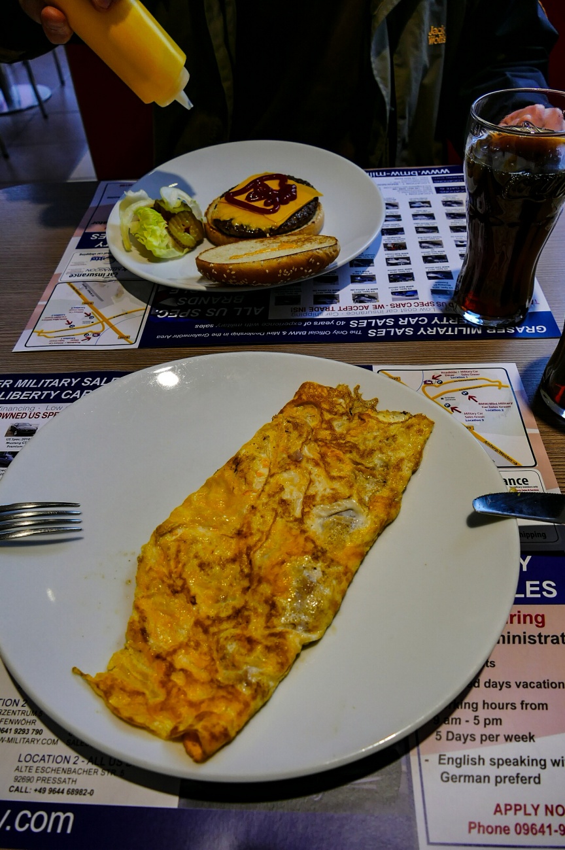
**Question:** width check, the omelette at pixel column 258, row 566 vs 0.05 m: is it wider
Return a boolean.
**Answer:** True

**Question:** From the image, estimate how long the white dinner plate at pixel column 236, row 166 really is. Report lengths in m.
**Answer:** 0.260

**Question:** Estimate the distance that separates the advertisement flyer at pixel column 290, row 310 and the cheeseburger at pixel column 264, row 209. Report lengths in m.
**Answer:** 0.105

